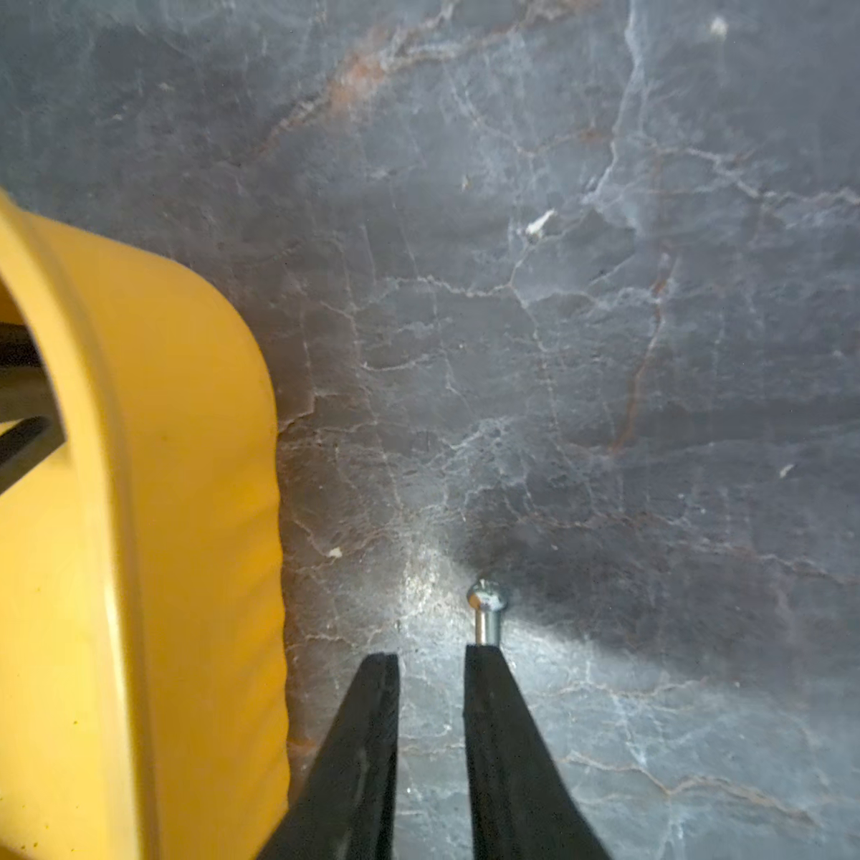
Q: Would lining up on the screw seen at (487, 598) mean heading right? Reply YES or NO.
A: YES
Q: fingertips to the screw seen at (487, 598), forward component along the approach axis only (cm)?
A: 3.1 cm.
